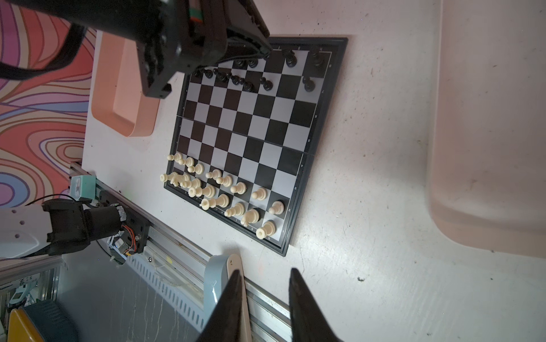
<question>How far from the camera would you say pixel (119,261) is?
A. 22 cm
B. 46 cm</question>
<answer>B.</answer>
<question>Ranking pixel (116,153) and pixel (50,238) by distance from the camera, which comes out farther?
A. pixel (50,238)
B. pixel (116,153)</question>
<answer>B.</answer>
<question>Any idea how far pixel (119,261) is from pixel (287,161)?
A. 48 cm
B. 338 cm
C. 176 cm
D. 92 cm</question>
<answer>A.</answer>
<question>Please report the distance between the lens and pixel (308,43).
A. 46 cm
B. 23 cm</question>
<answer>B.</answer>
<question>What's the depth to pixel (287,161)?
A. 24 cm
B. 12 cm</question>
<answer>A.</answer>
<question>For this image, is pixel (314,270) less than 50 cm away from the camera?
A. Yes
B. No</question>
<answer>A.</answer>
